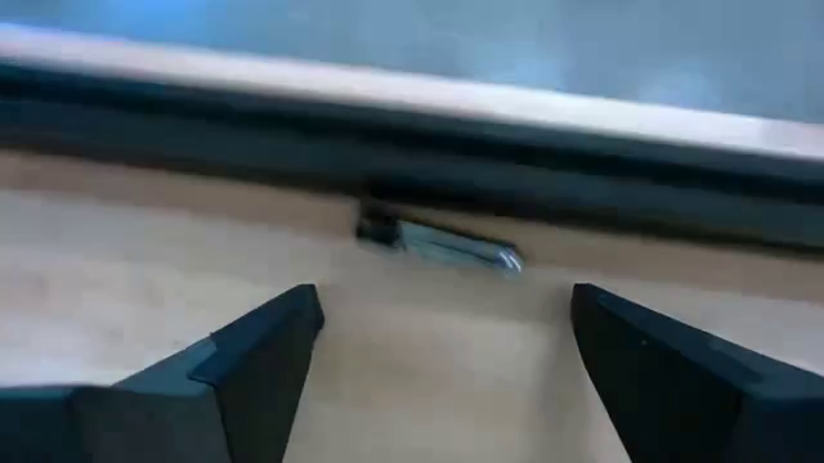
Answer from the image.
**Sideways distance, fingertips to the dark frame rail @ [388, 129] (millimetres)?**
Approximately 16 millimetres left.

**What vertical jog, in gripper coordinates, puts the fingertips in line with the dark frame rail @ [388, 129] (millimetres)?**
Shift 43 millimetres up.

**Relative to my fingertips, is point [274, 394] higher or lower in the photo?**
In the photo, point [274, 394] appears lower than the fingertips.

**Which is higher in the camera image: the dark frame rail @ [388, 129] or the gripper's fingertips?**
In the camera image, the dark frame rail @ [388, 129] appears higher than the gripper's fingertips.

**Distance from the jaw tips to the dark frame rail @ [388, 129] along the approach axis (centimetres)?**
Approximately 1 centimetre.

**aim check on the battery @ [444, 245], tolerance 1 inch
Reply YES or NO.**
YES

